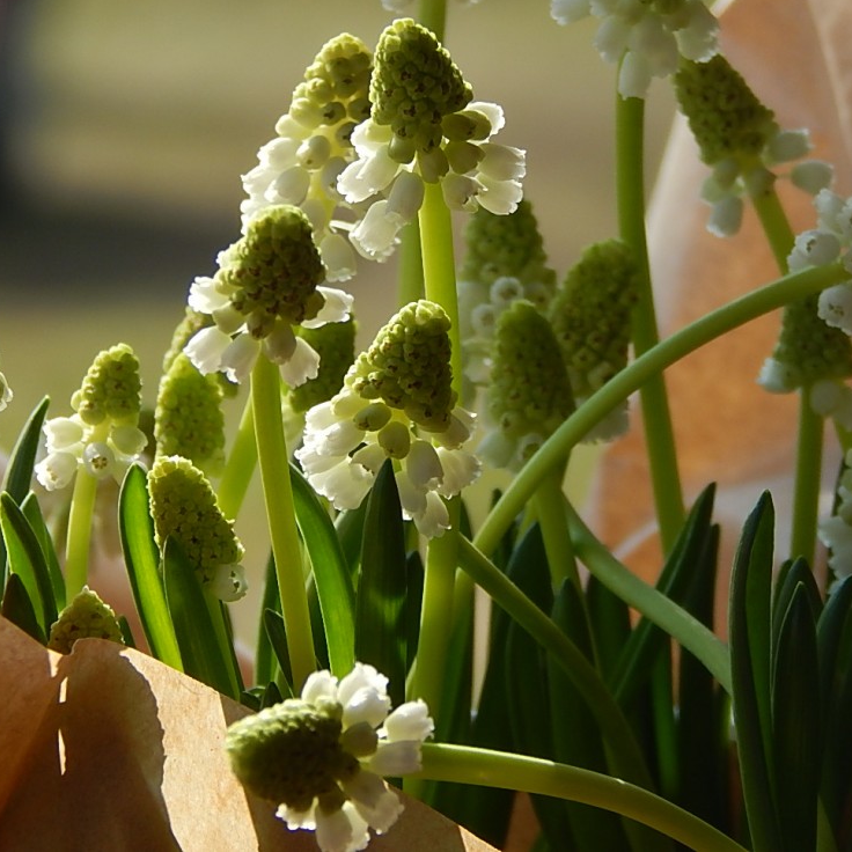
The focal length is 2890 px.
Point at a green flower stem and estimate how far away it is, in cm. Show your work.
Pixel: (645, 321)
Endpoints: (619, 96), (670, 545)
Apparent size = sqrt((670 - 619)**2 + (545 - 96)**2) = 452 px
True size ~ 7.3 cm
Depth = focal length * true size / apparent size = 2890 * 7.3 / 452 = 46.7 cm
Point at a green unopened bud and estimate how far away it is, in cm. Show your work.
Pixel: (595, 316)
Endpoints: (580, 402), (609, 240)
Apparent size = sqrt((609 - 580)**2 + (402 - 240)**2) = 165 px
True size ~ 2.6 cm
Depth = focal length * true size / apparent size = 2890 * 2.6 / 165 = 45.5 cm
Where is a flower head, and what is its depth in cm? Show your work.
Pixel: (396, 421)
Endpoints: (359, 504), (421, 300)
Apparent size = sqrt((421 - 359)**2 + (504 - 300)**2) = 213 px
True size ~ 2.8 cm
Depth = focal length * true size / apparent size = 2890 * 2.8 / 213 = 38.0 cm
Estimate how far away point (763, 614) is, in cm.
42.2
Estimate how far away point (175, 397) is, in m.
0.441
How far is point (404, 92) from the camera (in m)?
0.378
